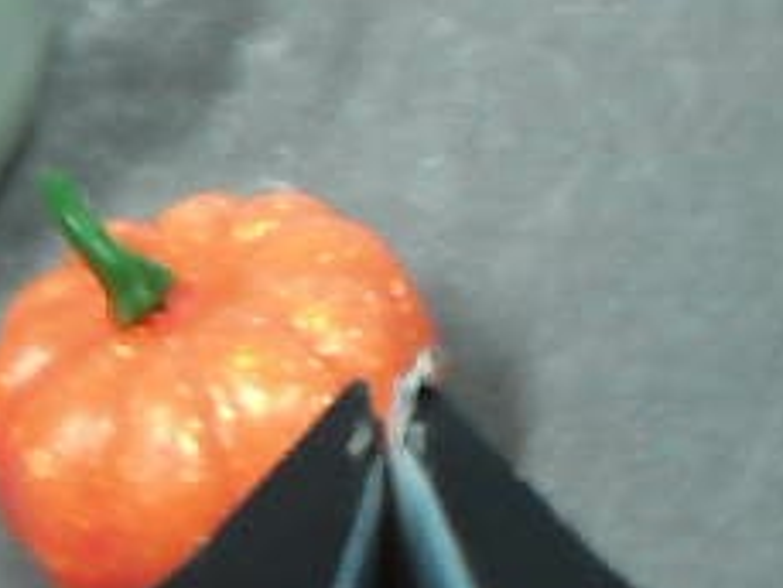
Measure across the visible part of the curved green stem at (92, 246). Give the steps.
Actual span ≈ 2.8 cm
Edge pixels: (44, 198), (155, 309)
Span in pixels = sqrt((155 - 44)^2 + (309 - 198)^2) = 157 px
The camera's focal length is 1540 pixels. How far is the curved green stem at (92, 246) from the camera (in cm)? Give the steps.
Distance = focal length * actual span / span in pixels = 1540 * 2.8 / 157 = 27.5 cm
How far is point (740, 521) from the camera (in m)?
0.272
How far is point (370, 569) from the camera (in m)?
0.111
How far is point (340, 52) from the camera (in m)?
0.436
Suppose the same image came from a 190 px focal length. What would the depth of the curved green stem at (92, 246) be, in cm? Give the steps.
Distance = focal length * actual span / span in pixels = 190 * 2.8 / 157 = 3.4 cm
